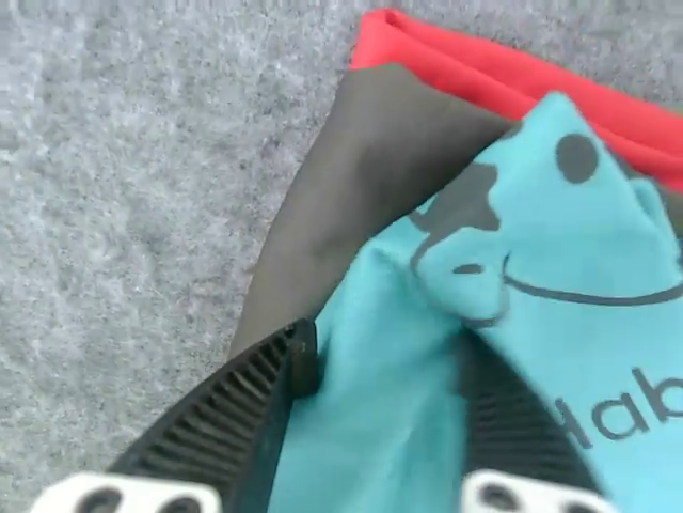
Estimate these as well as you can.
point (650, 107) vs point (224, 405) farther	point (650, 107)
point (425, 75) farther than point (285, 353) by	4 cm
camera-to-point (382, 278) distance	12 cm
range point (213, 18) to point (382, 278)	11 cm
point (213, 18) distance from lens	16 cm
